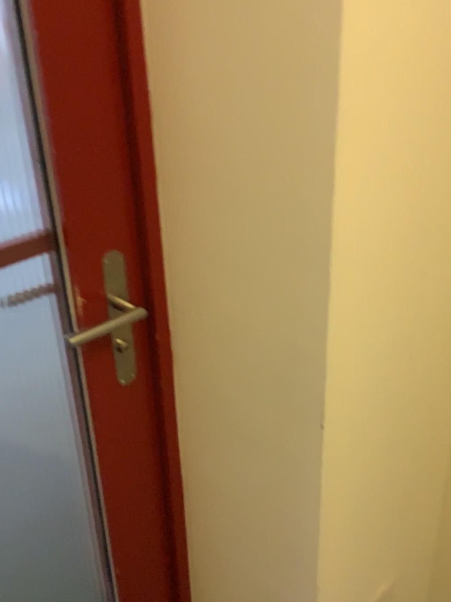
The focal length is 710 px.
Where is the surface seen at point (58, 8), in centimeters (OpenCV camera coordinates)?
(-20, -35, 87)

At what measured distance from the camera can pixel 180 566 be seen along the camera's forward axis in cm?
141

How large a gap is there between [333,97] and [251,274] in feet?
0.91

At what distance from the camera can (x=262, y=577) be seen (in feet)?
4.02

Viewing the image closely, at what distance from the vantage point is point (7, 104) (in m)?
1.72

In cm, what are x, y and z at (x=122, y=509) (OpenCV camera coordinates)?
(-18, 37, 127)

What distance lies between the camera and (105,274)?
1.06 meters

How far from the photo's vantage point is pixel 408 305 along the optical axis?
1039 mm

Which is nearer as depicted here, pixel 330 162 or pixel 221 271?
pixel 330 162

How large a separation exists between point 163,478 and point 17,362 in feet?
3.30

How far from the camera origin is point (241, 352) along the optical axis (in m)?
1.03

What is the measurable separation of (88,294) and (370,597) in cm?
80

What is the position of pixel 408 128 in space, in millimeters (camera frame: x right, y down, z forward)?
(224, -211, 875)

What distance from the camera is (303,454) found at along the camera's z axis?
3.30ft

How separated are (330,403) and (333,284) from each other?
0.61ft

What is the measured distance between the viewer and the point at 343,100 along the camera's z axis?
765mm

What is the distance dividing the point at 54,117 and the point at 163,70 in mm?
155

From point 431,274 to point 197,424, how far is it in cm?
45

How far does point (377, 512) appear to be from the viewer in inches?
47.8
